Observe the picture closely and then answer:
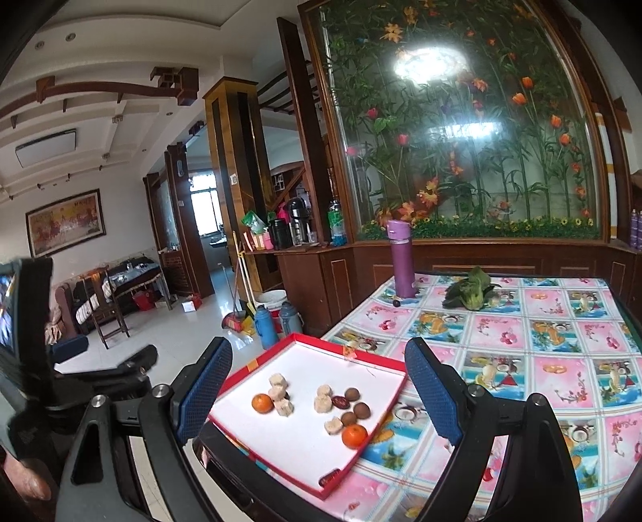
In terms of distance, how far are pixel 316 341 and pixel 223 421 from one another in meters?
0.244

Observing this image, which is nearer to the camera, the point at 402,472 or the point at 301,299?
the point at 402,472

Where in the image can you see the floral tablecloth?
(541, 345)

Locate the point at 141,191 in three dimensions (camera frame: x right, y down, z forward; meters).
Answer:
(-3.550, -1.610, 3.864)

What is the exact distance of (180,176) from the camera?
10.283 feet

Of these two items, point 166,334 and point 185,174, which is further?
point 185,174

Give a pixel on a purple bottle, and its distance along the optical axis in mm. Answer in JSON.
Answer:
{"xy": [402, 261], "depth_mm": 661}

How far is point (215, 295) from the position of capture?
3579 mm

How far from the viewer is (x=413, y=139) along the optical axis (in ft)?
4.177

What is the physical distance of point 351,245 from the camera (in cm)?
168.3

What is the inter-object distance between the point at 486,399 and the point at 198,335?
2.677 m

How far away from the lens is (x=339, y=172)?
5.218 ft

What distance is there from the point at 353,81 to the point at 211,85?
1.637 meters

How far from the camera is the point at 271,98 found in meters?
3.148

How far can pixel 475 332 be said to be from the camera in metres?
0.439

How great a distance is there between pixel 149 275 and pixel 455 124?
3.876 meters

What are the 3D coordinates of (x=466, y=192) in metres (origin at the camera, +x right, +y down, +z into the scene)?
(0.871, -0.469, 1.216)

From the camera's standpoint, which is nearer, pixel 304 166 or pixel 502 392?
pixel 502 392

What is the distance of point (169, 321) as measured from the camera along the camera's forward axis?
109.25 inches
